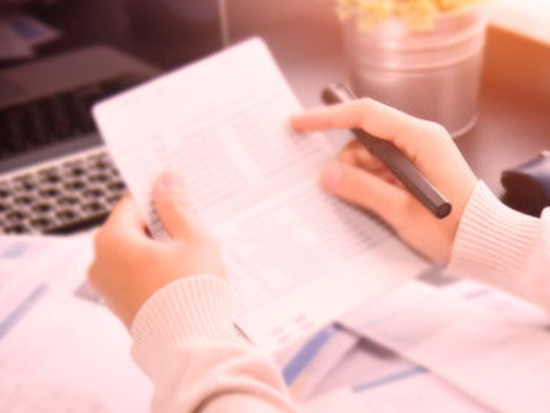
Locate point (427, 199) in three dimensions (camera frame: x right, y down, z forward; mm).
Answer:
(117, -5, 568)

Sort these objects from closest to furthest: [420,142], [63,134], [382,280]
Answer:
[420,142]
[382,280]
[63,134]

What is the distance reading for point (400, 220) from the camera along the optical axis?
651 millimetres

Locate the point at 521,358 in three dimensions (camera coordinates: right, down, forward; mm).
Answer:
(214, 132, 638)

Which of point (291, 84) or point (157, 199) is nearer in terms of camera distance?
point (157, 199)

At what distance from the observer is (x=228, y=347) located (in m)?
0.51

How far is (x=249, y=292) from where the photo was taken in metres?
0.62

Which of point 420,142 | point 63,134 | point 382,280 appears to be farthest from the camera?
point 63,134

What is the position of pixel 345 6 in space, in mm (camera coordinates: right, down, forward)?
(70, -198, 739)

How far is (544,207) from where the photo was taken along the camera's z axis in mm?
510

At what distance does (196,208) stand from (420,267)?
20cm

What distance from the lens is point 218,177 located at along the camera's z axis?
67cm

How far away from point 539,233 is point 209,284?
9.6 inches

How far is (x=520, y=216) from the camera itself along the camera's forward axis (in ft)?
1.69

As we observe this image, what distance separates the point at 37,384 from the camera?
0.68 meters

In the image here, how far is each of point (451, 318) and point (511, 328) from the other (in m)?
0.06

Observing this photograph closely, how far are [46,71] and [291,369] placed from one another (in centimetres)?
53

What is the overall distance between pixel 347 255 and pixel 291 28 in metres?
0.60

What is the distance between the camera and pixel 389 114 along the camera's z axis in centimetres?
55

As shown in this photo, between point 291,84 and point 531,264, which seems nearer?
point 531,264

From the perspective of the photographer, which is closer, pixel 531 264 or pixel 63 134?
pixel 531 264

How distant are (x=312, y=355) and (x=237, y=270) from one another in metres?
0.11

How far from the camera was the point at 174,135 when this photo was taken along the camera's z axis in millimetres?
673
